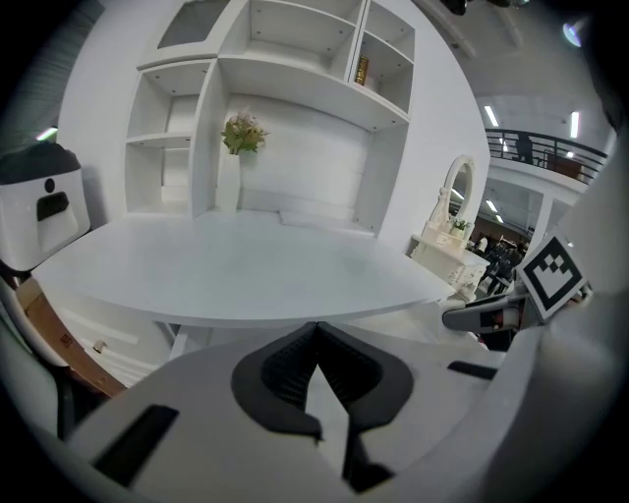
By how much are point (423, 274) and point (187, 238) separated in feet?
1.989

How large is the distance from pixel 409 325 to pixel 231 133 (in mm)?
805

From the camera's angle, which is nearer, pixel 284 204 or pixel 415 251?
pixel 284 204

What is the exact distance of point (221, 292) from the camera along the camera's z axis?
167mm

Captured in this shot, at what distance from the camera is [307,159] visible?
614 mm

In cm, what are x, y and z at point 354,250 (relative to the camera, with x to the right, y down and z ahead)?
(11.3, -0.6, 42.3)

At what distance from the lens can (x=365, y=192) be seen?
0.702 metres

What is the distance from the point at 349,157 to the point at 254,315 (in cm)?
78.0

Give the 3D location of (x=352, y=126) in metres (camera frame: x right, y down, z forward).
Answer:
(0.180, -0.613, 0.585)

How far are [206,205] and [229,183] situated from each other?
12.2 centimetres

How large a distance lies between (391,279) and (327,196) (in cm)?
54.8

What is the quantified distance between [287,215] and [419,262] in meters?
1.028

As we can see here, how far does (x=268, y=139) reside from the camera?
0.531m

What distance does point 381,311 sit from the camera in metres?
0.211

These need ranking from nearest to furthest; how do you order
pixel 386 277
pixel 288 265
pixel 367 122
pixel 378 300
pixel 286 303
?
pixel 286 303 < pixel 378 300 < pixel 288 265 < pixel 386 277 < pixel 367 122

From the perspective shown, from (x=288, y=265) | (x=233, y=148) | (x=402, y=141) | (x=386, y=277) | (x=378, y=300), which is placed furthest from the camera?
(x=402, y=141)

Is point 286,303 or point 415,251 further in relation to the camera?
point 415,251

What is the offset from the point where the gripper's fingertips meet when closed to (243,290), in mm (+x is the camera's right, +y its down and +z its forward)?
(-103, -3, 72)

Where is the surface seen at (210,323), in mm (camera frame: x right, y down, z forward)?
(-111, 77, 131)

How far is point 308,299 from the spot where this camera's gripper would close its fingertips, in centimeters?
9.0

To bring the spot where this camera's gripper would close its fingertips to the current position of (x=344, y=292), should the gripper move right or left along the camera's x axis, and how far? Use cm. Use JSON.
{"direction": "right", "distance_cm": 3.9}

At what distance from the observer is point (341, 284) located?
24.8 centimetres

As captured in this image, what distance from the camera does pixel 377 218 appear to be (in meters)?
0.623

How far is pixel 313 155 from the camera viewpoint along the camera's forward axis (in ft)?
2.011

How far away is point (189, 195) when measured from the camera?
13.54 inches

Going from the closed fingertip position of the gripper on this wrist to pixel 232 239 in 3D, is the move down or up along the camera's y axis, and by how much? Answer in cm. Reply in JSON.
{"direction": "up", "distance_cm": 8.3}

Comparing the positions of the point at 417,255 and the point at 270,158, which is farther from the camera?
the point at 417,255
